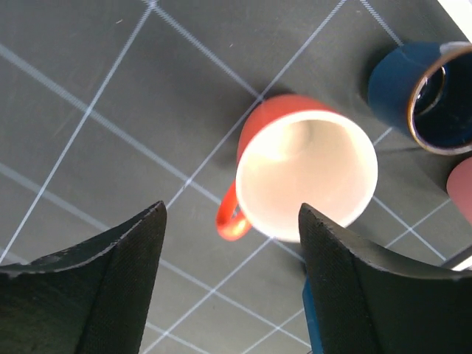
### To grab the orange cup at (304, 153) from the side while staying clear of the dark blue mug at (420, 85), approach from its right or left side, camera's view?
left

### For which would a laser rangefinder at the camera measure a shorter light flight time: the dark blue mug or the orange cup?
the dark blue mug

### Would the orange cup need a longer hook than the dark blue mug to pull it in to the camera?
yes

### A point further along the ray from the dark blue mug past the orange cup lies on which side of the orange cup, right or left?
left

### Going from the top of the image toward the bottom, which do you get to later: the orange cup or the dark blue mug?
the orange cup

